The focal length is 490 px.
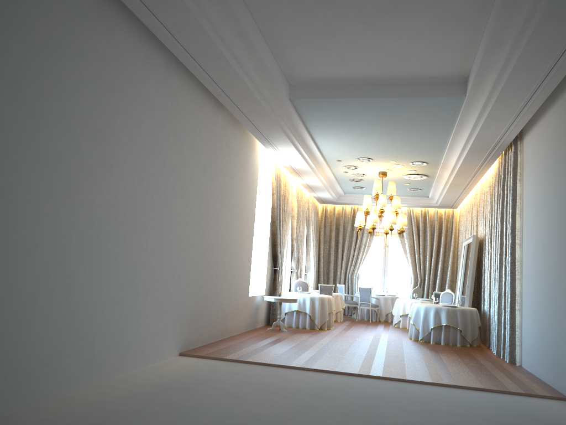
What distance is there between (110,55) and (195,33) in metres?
1.03

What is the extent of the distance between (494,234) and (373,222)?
116 inches

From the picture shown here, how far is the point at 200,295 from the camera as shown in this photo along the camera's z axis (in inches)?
324

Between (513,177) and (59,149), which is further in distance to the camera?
(513,177)

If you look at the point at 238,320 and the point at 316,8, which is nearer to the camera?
the point at 316,8

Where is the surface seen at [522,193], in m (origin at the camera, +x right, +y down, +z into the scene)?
(4.44, -0.35, 9.10)

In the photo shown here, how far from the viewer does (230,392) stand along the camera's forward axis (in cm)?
545

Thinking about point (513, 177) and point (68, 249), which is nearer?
point (68, 249)

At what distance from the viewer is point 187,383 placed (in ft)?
18.8

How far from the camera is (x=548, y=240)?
737 centimetres

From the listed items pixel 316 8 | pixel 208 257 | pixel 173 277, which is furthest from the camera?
pixel 208 257

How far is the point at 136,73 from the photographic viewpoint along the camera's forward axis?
19.6 feet

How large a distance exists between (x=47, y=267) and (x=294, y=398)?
9.53 feet

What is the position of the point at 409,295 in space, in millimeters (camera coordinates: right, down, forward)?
(4504, 2954, 17405)

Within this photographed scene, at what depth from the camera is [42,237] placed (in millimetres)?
4504

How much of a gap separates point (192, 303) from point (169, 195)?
196 centimetres

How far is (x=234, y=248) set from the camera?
9817 mm

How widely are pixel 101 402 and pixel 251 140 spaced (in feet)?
22.7

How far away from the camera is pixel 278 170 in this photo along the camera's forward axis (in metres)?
12.7

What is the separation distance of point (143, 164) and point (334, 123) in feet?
15.0

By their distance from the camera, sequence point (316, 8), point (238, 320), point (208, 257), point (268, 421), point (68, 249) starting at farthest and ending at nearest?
1. point (238, 320)
2. point (208, 257)
3. point (316, 8)
4. point (68, 249)
5. point (268, 421)

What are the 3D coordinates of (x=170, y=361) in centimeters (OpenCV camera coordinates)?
(-160, 212, 697)

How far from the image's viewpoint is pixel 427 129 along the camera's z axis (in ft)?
31.6
